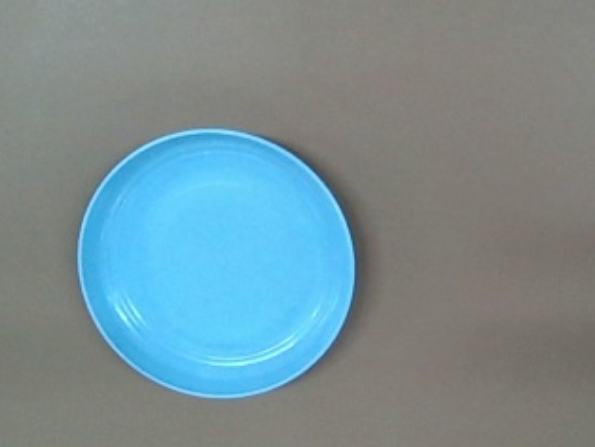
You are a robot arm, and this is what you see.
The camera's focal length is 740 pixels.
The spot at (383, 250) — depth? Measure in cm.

54.1 cm

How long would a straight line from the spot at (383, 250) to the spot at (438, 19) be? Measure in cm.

17.1 cm

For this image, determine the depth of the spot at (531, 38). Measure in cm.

49.7 cm

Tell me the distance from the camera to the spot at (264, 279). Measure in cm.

55.2 cm

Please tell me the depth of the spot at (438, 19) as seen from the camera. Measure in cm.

50.3 cm

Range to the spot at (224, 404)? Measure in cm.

58.2 cm

